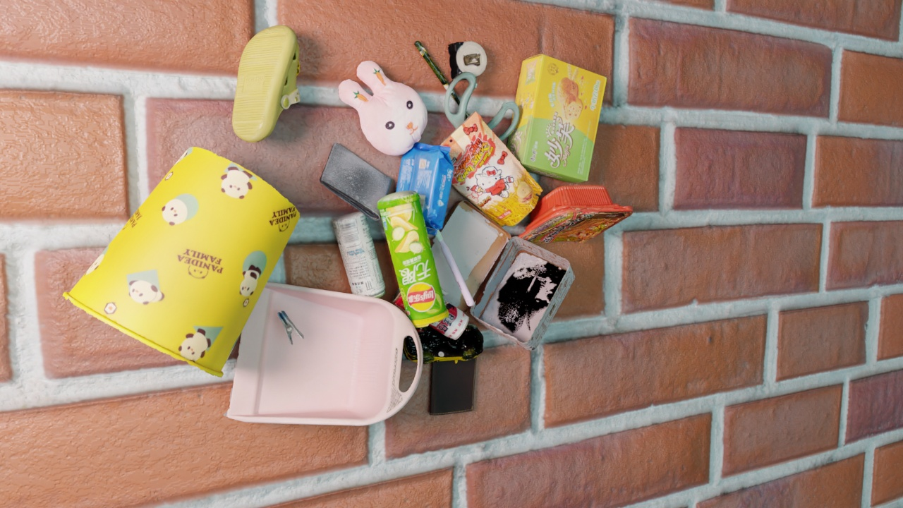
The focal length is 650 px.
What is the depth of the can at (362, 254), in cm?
109.3
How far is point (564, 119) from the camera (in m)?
1.202
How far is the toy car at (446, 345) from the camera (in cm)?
118.0
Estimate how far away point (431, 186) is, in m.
1.090
